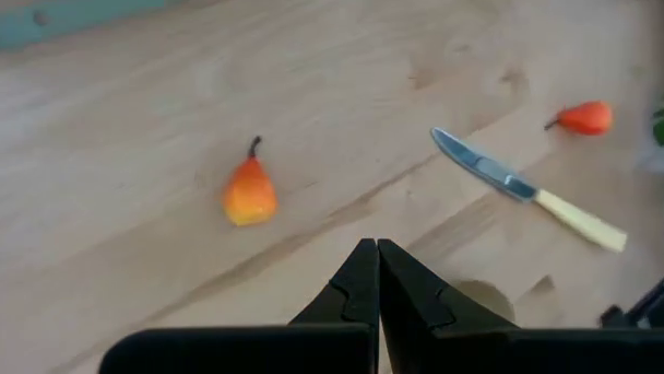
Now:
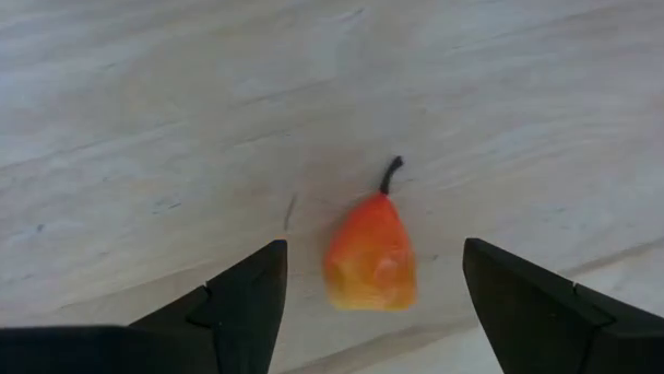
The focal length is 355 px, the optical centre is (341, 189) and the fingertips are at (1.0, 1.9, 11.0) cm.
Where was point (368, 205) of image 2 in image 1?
[243, 164]
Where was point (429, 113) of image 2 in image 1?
[273, 108]
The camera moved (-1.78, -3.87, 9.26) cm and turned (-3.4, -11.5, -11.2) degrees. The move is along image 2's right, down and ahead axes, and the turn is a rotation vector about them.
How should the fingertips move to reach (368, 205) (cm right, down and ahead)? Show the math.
Same point in image 1: (243, 164)
Lens distortion: small
Without the rotation = (243, 164) rotated by (3.4, 11.5, 11.2) degrees = (324, 133)
Shift in y = 133 - 205 = -72 px
Pixels from centre = 133 - 189 = -56 px
Depth = (focal length × move down - pixels from centre × move ahead) / shift = (355 × (-3.87) - (-56) × 9.26) / (-72) = (-1373.85 - (-518.56)) / (-72) = -855.29 / (-72) = 11.9 cm
Right of the camera = (x - centre x) × depth / focal length = (368 - 341) × 11.9 / 355 = 0.9 cm
Down from the camera = (y - centre y) × depth / focal length = (205 - 189) × 11.9 / 355 = 0.5 cm
Offset = (right, down, depth) - fingertips = (0.9, 0.5, 11.9) - (1.0, 1.9, 11.0) = (-0.1, -1.4, 0.9) cm
Between the fingers? maybe
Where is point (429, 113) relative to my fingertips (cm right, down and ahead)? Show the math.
Same point in image 1: (273, 108)
Lens distortion: small
Without the rotation = (273, 108) rotated by (3.4, 11.5, 11.2) degrees = (363, 82)
Shift in x = 363 - 429 = -66 px
Pixels from centre = 363 - 341 = 22 px
Depth = (focal length × move right - pixels from centre × move ahead) / shift = (355 × (-1.78) - 22 × 9.26) / (-66) = (-631.9 - 203.72) / (-66) = -835.62 / (-66) = 12.7 cm
Right of the camera = (x - centre x) × depth / focal length = (429 - 341) × 12.7 / 355 = 3.1 cm
Down from the camera = (y - centre y) × depth / focal length = (113 - 189) × 12.7 / 355 = -2.7 cm
Offset = (right, down, depth) - fingertips = (3.1, -2.7, 12.7) - (1.0, 1.9, 11.0) = (2.1, -4.6, 1.7) cm
Between the fingers? no
